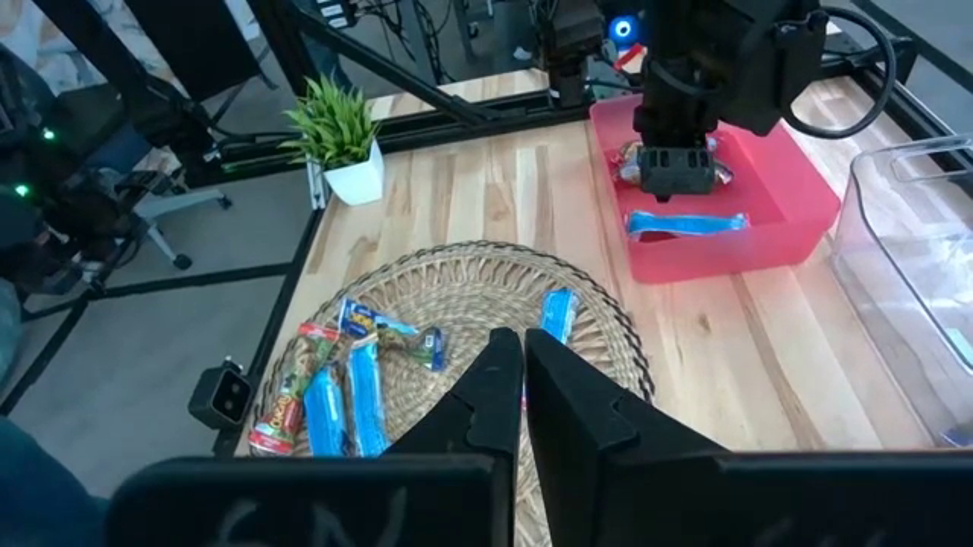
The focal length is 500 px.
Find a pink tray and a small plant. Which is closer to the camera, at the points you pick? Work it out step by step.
Pink tray: at (779, 190), depth ≈ 51.7 cm
Small plant: at (336, 126), depth ≈ 59.9 cm
Comparison: 51.7 < 59.9
Closer to the camera: pink tray
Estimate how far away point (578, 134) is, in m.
0.69
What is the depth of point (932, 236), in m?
0.46
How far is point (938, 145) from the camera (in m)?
0.46
